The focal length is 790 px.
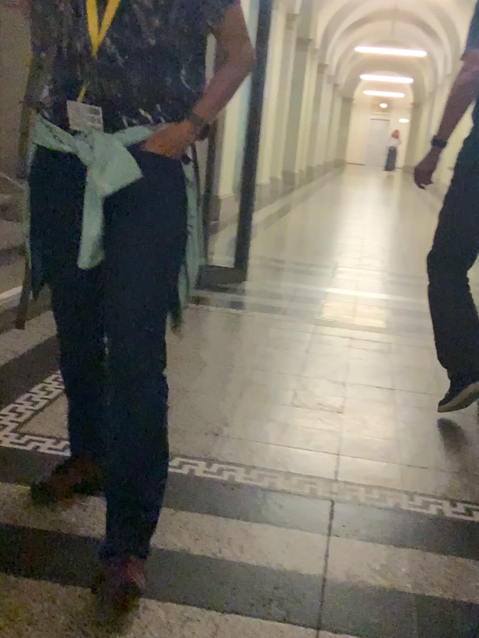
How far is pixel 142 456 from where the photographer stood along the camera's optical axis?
173 cm

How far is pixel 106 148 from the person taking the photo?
1.61 metres

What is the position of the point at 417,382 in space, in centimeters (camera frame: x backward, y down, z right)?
(-336, 27, 76)

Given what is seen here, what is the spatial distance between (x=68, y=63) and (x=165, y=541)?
1.11 meters

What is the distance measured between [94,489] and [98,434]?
0.15 meters

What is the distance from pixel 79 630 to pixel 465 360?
1.76 m

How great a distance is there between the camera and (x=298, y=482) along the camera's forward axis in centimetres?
230

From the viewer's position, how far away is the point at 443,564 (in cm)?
190

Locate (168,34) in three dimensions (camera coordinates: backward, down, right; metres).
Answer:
(-1.66, -0.60, -0.15)

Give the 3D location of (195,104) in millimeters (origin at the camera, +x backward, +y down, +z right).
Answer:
(-1746, -476, -99)

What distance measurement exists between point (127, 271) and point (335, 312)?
292 cm

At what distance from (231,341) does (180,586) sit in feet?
6.84

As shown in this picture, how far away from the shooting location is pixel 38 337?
3368 millimetres

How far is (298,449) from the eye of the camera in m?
2.54

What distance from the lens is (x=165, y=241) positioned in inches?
66.8

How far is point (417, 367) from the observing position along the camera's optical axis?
359 centimetres

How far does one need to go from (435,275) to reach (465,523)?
1.05m

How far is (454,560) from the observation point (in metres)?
1.93
